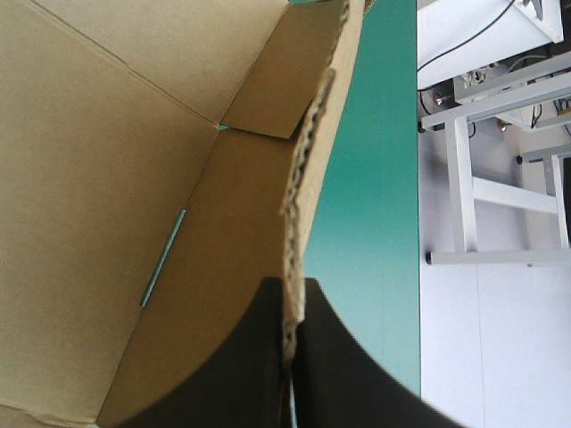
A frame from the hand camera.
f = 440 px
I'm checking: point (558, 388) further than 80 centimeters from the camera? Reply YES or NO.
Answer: YES
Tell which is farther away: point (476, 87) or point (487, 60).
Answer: point (476, 87)
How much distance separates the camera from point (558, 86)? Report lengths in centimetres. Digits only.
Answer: 126
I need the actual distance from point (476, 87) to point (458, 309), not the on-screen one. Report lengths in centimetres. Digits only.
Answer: 79
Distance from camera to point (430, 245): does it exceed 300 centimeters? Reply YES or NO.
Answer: NO
